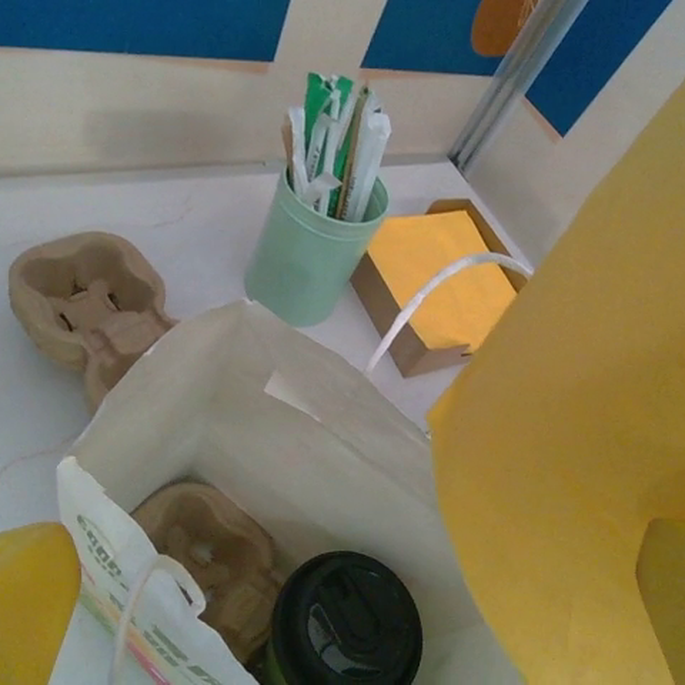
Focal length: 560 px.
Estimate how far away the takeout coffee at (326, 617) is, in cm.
32.4
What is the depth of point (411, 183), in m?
0.842
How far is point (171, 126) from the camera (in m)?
0.653
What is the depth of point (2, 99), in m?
0.535
